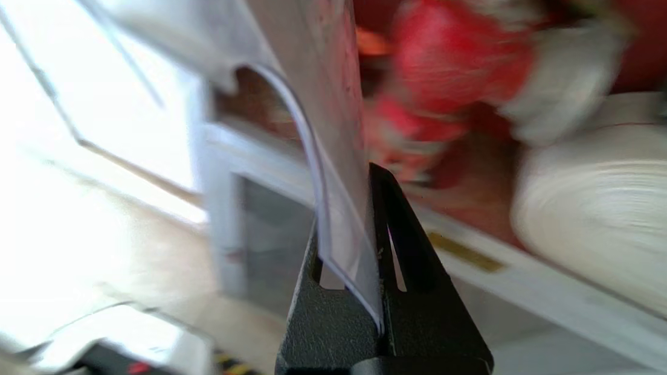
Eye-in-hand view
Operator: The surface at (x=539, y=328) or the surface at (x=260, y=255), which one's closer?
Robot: the surface at (x=539, y=328)
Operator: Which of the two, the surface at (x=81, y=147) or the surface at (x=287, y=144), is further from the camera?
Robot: the surface at (x=81, y=147)
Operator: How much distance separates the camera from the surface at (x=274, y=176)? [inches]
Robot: 18.0 inches
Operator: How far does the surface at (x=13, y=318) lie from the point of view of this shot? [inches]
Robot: 44.5 inches
